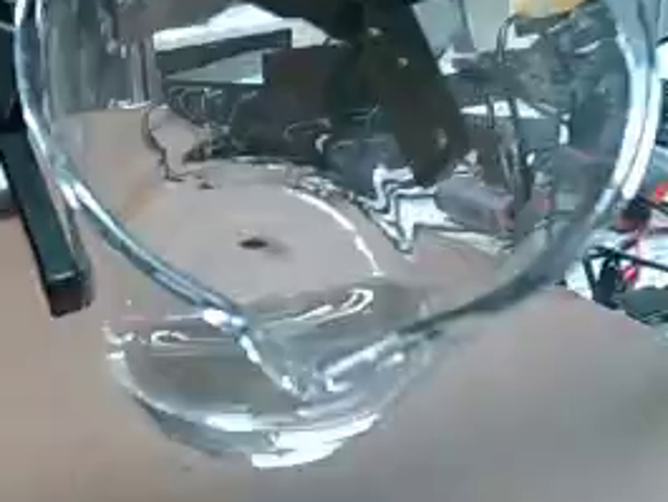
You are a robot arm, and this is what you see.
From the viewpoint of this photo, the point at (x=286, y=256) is 0.191 m away.
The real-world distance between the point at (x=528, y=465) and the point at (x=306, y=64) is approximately 0.317 m.
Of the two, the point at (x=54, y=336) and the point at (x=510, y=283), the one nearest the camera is the point at (x=510, y=283).
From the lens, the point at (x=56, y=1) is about 0.177 m away.
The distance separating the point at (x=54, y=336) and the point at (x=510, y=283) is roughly 0.510 m.
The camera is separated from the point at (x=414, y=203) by 0.201 m.
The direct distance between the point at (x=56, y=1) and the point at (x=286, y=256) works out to 0.064 m.
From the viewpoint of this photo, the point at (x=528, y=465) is 0.470 m away.
